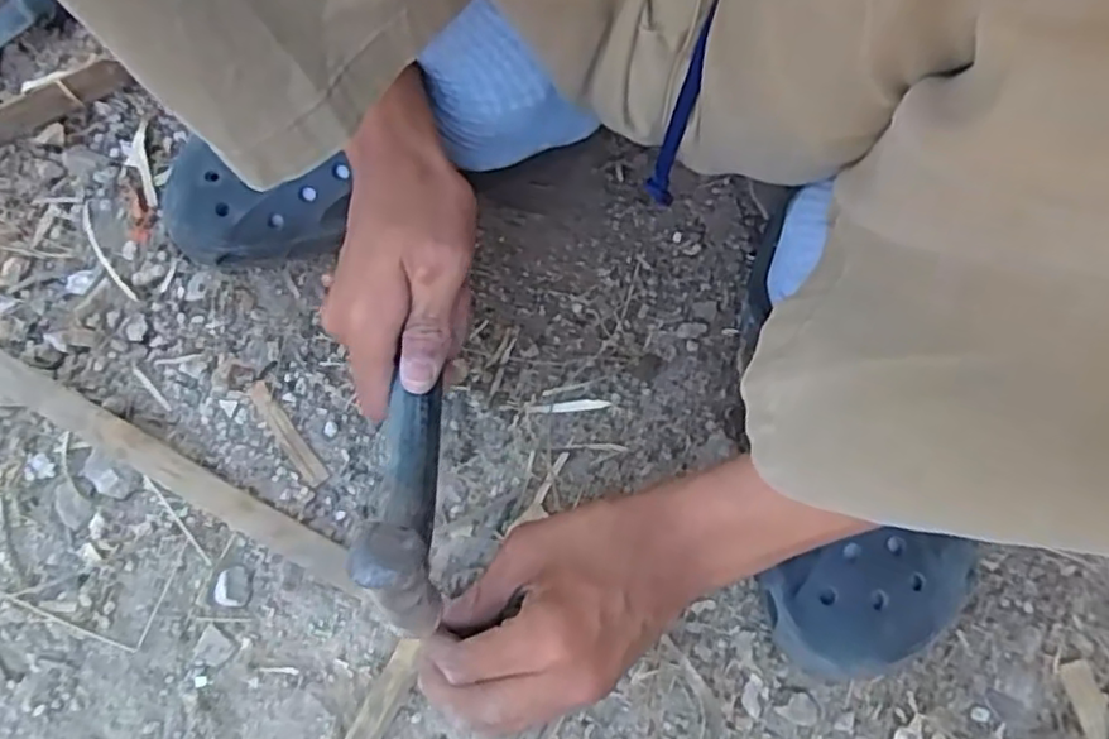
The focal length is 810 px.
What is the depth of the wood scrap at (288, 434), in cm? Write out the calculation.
Opposite edges: (251, 385), (322, 484)
Physical size ≈ 7.2 cm
Apparent size = √((322 - 251)² + (484 - 385)²) = 122 px
Depth = focal length × physical size / apparent size = 810 × 7.2 / 122 = 47.8 cm
